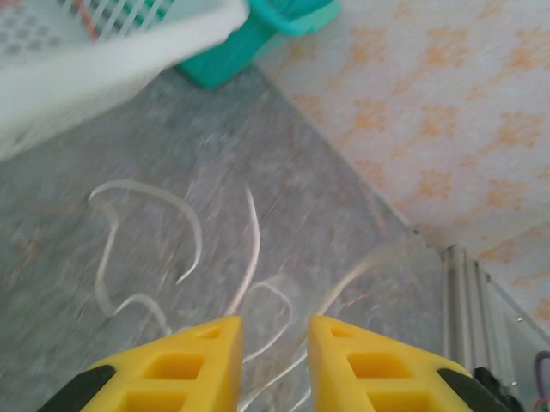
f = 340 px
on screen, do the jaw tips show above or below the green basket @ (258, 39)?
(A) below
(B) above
(A)
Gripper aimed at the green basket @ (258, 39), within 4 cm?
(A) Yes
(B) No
(B)
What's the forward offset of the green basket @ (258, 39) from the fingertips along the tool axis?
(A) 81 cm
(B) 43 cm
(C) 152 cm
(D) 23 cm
(D)
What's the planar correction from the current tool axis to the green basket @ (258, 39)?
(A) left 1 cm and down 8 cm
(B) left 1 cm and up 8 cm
(B)
